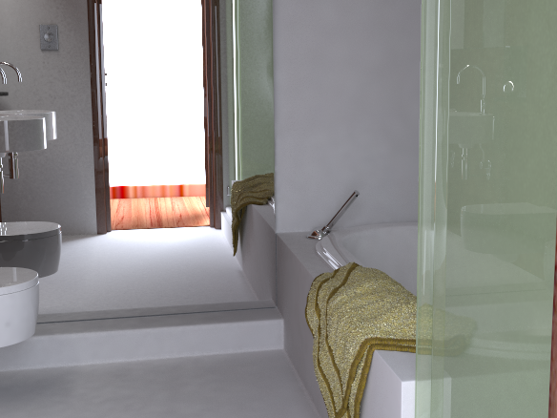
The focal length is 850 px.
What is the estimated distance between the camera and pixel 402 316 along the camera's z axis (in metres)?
2.20

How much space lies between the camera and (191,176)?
3.49 meters

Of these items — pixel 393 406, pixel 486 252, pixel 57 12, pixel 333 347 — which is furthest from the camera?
pixel 57 12

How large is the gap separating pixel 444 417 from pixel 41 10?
7.54 feet

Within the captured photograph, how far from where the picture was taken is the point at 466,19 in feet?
5.20

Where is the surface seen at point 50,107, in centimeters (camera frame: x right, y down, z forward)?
(-88, -39, 336)

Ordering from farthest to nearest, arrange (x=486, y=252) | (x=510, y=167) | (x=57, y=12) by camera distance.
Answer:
(x=57, y=12), (x=486, y=252), (x=510, y=167)

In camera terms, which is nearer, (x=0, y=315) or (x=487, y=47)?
(x=487, y=47)

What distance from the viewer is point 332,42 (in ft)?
11.5

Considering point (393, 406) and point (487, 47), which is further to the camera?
point (393, 406)

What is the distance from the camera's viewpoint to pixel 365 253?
3.46 metres

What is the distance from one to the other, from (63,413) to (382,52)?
1.89 meters

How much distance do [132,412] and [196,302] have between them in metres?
0.75

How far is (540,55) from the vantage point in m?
1.29

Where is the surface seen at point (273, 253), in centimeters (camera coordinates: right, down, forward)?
(-2, 19, 360)

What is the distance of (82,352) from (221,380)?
0.59 meters

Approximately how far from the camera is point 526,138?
4.43 ft

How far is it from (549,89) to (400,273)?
7.56 ft

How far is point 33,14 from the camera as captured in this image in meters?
3.30

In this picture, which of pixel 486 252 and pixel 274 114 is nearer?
pixel 486 252

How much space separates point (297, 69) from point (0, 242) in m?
1.36

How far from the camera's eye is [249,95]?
11.4ft

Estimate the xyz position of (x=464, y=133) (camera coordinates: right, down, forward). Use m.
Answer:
(0.36, -0.15, 1.62)
